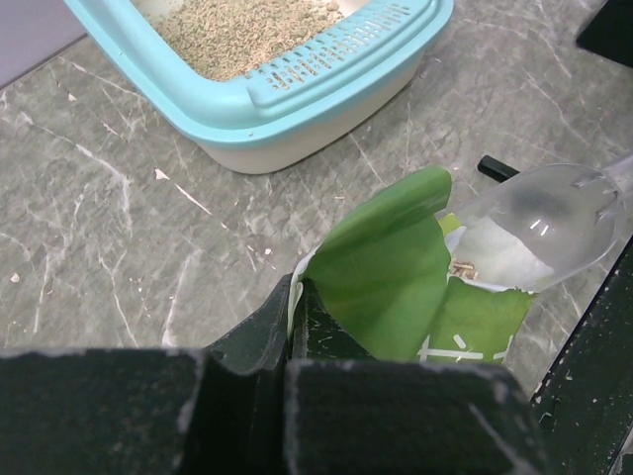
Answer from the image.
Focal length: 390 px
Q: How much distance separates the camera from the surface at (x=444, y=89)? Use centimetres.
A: 46.3cm from the camera.
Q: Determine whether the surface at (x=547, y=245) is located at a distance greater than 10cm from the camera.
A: yes
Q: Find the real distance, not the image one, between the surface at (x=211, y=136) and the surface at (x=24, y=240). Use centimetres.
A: About 25.1cm apart.
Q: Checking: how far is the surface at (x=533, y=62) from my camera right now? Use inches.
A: 18.7in from the camera.
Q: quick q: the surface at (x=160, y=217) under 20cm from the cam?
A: no
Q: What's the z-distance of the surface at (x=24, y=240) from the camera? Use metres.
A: I'd say 0.408m.
